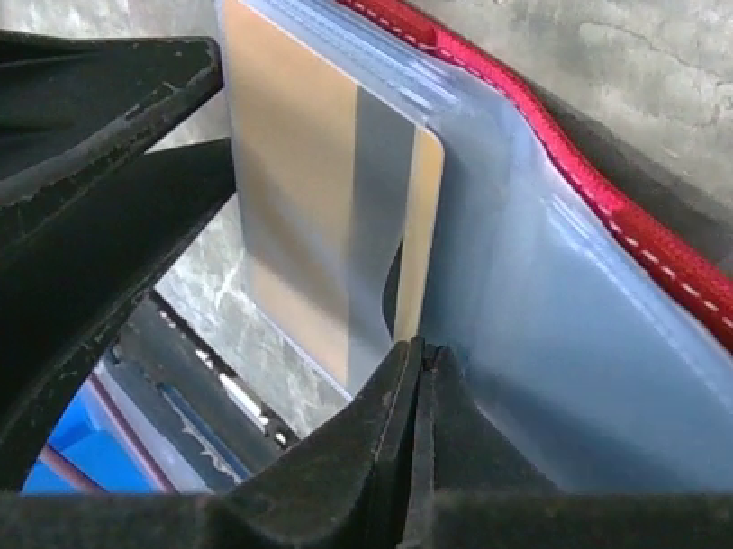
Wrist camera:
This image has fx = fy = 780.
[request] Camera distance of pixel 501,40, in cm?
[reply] 11.0 cm or so.
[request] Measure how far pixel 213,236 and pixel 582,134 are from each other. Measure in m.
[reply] Close to 0.158 m.
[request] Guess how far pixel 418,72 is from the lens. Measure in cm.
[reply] Close to 11.7 cm.
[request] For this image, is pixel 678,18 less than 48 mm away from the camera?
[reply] no
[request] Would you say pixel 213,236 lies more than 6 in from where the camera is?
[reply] yes
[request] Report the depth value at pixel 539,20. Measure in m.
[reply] That's 0.103 m.
